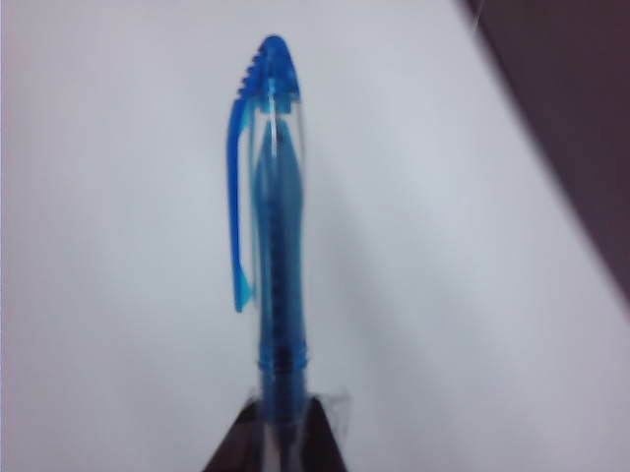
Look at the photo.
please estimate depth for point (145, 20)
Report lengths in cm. Depth: 22.4cm.
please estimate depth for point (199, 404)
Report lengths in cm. Depth: 22.6cm.
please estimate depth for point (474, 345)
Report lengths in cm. Depth: 22.9cm.
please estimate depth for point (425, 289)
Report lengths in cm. Depth: 22.9cm.
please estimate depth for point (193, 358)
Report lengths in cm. Depth: 22.6cm.
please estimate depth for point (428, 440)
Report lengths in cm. Depth: 22.8cm.
